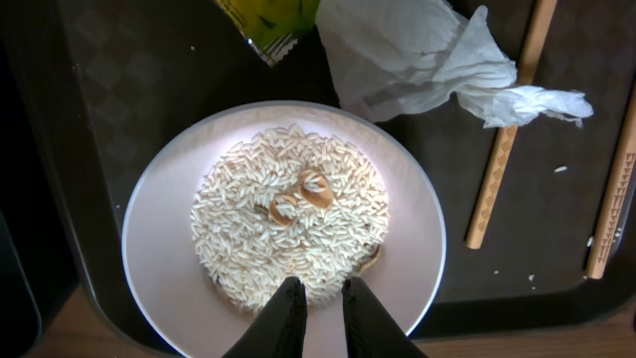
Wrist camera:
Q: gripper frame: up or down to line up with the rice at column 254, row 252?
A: Down.
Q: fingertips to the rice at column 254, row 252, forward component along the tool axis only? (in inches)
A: About 2 in.
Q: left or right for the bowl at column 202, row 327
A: Left.
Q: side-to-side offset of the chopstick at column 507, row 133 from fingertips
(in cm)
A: Right: 9 cm.
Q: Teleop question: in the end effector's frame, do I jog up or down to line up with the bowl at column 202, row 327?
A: Down.
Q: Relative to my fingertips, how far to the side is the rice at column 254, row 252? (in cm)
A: Left: 3 cm.
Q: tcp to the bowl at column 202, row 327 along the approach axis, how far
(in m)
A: About 0.03 m.
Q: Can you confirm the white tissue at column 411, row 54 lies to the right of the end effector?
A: Yes.
